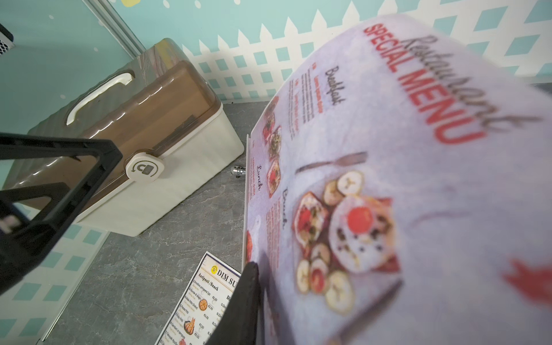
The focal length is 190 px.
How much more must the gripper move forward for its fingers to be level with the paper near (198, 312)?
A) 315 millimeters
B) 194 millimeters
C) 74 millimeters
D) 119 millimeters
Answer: D)
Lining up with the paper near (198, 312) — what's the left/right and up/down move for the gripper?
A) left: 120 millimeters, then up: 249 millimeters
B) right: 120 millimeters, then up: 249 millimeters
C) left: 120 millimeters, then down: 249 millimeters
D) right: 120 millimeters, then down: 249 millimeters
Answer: C)
